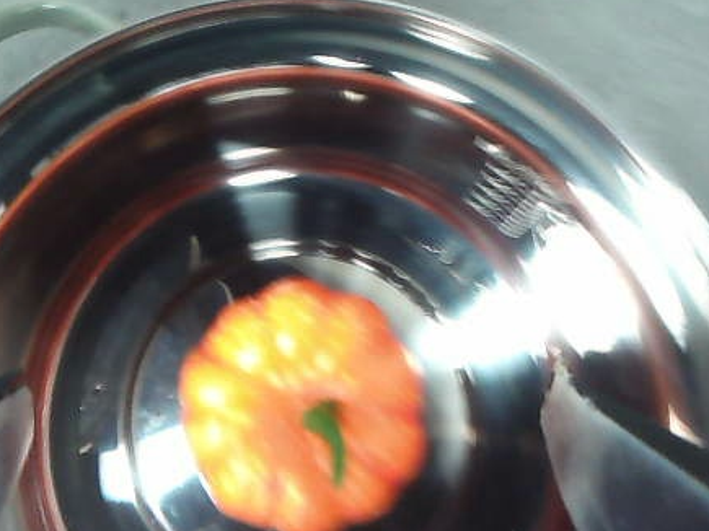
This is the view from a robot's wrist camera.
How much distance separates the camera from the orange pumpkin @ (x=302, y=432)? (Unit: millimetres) 211mm
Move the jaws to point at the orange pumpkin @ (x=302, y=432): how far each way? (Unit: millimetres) 4mm to the right / 53mm down
